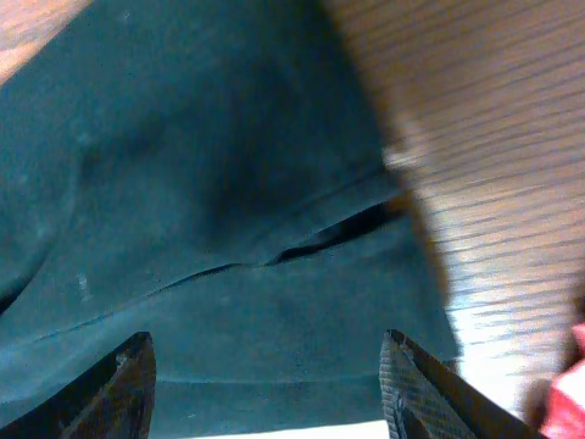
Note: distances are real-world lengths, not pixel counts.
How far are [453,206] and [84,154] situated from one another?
0.13 meters

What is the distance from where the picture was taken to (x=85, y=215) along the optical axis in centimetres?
14.1

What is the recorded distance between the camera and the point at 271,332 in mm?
144

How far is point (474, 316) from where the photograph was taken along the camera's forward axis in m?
0.15

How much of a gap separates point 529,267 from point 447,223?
0.03 metres

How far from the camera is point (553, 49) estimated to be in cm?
11.3

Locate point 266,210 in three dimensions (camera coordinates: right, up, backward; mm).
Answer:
(-9, 3, -131)

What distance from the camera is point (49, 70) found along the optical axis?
0.442 feet

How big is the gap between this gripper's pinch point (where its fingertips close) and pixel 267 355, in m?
0.06

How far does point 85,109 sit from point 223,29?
0.176ft

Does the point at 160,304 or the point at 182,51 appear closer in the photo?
the point at 182,51

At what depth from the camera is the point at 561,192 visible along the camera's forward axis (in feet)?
0.41

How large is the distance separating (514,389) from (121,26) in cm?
19.2

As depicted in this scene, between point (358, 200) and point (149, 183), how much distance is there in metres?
0.07

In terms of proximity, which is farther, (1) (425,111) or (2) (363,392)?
(2) (363,392)

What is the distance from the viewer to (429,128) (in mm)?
126

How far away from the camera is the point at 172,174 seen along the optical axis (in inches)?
5.20

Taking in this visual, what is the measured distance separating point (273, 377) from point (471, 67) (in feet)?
0.41

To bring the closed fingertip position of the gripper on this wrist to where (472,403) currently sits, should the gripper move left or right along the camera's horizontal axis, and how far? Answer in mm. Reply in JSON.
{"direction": "right", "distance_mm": 35}

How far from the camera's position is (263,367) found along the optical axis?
15.2cm

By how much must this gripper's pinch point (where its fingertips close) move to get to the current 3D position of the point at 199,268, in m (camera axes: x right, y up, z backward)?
(-0.027, 0.017, -0.046)

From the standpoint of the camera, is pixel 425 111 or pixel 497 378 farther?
pixel 497 378

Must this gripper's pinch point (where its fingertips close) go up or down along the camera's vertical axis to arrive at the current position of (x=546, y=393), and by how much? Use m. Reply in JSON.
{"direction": "down", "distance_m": 0.030}

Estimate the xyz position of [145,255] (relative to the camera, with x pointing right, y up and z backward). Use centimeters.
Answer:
(-5.4, -1.3, -14.1)

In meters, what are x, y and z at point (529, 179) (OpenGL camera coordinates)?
(0.073, 0.012, -0.126)
